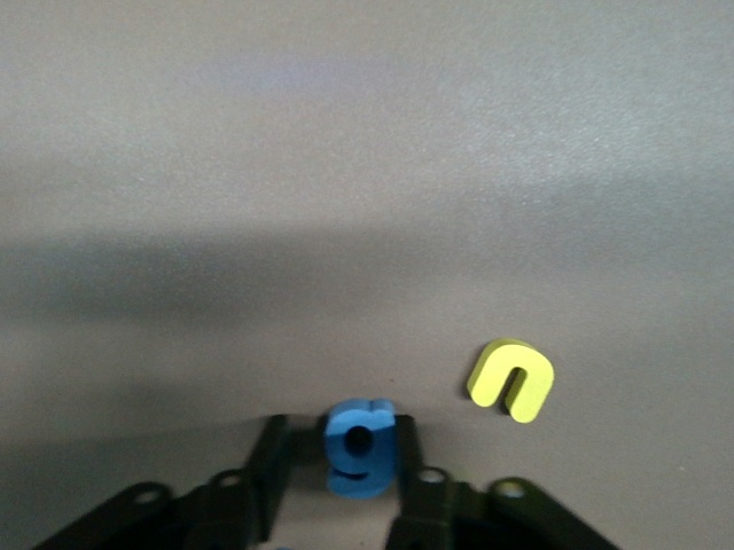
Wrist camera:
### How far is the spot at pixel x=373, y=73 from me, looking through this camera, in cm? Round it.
Roughly 14 cm from the viewpoint.

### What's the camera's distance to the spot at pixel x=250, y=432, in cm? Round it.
15 cm.

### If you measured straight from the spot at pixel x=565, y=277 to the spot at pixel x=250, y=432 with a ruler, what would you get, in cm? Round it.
I'd say 12 cm.

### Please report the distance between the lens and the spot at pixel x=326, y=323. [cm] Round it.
Approximately 15 cm.

